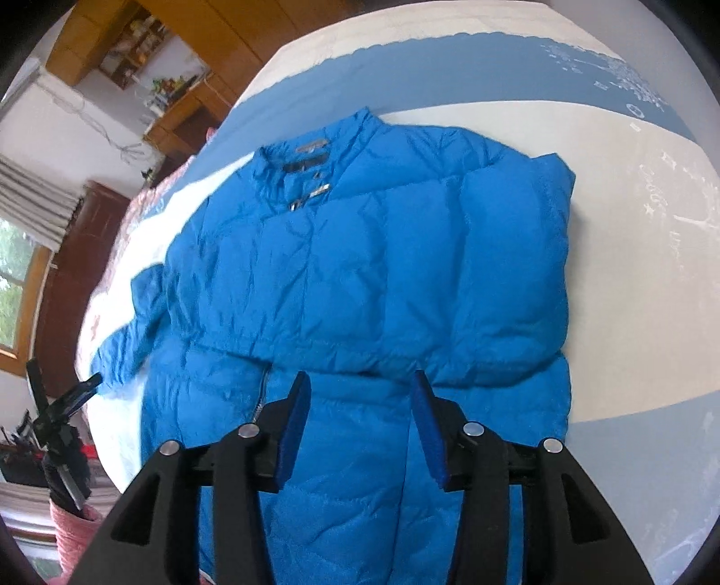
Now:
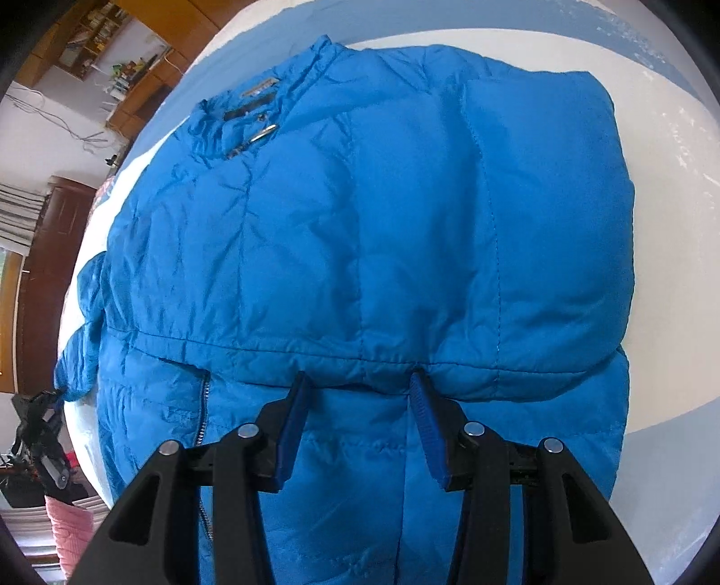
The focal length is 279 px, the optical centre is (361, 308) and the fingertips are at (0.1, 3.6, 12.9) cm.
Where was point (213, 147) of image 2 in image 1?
[276, 194]
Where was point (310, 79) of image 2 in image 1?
[355, 150]
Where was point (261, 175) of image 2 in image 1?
[320, 229]
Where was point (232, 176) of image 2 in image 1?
[297, 225]
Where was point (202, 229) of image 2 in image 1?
[273, 263]
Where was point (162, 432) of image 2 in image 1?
[221, 410]
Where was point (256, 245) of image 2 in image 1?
[317, 280]
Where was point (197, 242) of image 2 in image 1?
[268, 272]
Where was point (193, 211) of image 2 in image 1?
[263, 247]
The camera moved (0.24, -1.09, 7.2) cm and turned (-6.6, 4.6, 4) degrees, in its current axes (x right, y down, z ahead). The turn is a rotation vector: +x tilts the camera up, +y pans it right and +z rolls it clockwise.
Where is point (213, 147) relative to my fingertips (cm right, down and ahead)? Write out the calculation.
In image 1: (276, 194)
Lens distortion: too large to triangulate
Estimated depth ≈ 18.7 cm
Right of the camera ≈ -12.9 cm
Down from the camera ≈ -14.0 cm
From the fingertips = (right, down, depth) − fingertips = (-12.9, -14.0, 18.7) − (0.1, 3.6, 12.9) = (-13.0, -17.6, 5.8) cm
Between the fingers? no
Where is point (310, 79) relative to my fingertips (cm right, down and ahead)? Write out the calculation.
In image 1: (355, 150)
Lens distortion: too large to triangulate
Estimated depth ≈ 16.2 cm
Right of the camera ≈ -4.1 cm
Down from the camera ≈ -18.1 cm
From the fingertips = (right, down, depth) − fingertips = (-4.1, -18.1, 16.2) − (0.1, 3.6, 12.9) = (-4.2, -21.7, 3.3) cm
Between the fingers? no
